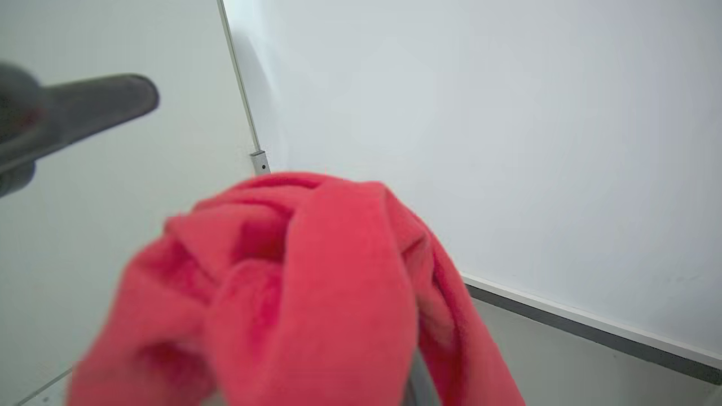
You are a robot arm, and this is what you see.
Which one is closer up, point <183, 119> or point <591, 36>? point <591, 36>
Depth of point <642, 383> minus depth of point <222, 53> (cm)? -20.3
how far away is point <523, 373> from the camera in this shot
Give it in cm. 53.8
